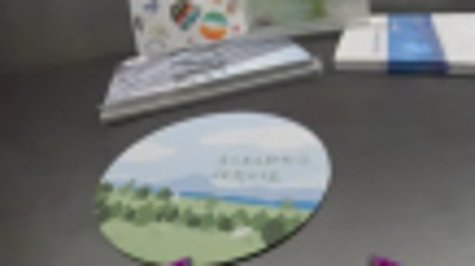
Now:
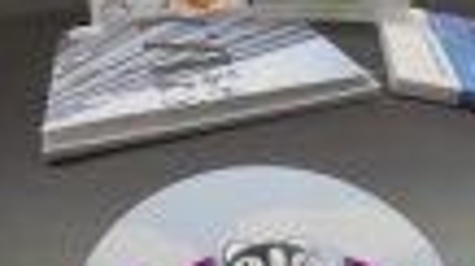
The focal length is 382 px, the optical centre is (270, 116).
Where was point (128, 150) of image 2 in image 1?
[153, 115]
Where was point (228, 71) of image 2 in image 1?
[221, 69]
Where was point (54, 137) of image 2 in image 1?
[108, 109]
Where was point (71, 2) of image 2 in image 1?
[126, 46]
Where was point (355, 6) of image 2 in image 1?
[324, 21]
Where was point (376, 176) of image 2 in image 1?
[302, 113]
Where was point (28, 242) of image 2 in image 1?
[86, 158]
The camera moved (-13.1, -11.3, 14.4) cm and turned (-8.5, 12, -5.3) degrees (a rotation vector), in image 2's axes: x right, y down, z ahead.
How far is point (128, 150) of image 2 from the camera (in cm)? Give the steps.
Match in image 1: (153, 115)
Lens distortion: too large to triangulate
Estimated depth: about 28.4 cm
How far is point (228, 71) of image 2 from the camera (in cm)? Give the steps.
Match in image 1: (221, 69)
Lens distortion: small
With the camera's turn undone = (221, 69) rotated by (8.5, -12, 5.3) degrees = (141, -3)
Disparity in x = 141 - 228 = -87 px
Pixels from centre = 141 - 270 = -129 px
Depth = (focal length * move right - pixels from centre * move ahead) / disparity = (382 * (-13.1) - (-129) * 14.4) / (-87) = (-5004.2 - (-1857.6)) / (-87) = -3146.6 / (-87) = 36.2 cm
